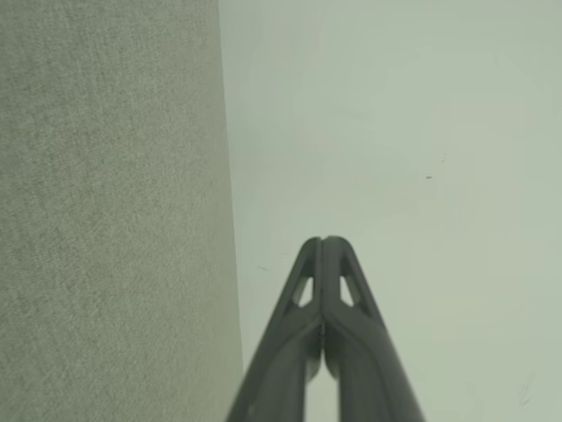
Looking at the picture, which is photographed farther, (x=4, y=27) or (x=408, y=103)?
(x=408, y=103)

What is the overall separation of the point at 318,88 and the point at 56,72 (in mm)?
438

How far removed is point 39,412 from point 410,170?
0.514 meters

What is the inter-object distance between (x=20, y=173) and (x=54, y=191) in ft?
0.054

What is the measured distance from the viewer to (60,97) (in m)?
0.149

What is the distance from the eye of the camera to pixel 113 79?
0.581 ft

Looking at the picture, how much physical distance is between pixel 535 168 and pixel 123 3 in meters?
0.548

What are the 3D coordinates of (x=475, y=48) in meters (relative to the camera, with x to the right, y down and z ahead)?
(0.232, -0.194, 0.497)

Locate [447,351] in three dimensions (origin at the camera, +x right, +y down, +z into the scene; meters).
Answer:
(0.284, 0.239, 0.720)

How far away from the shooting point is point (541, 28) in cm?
47.3

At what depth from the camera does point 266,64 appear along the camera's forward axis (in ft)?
1.798

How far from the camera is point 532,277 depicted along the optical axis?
0.625 metres

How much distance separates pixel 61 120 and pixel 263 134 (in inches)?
17.69

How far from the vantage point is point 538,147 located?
536 millimetres

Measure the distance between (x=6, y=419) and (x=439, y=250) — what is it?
1.923 feet

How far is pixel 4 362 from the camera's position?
14.4 centimetres

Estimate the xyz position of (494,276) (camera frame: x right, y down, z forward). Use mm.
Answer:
(325, 99, 636)

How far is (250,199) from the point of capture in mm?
646

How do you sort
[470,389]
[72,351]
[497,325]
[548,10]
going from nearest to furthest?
1. [72,351]
2. [548,10]
3. [497,325]
4. [470,389]

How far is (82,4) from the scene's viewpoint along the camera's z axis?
15.3 centimetres

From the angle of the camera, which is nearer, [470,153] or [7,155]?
[7,155]

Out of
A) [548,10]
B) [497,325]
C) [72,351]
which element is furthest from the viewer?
[497,325]

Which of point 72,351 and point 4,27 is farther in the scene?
point 72,351
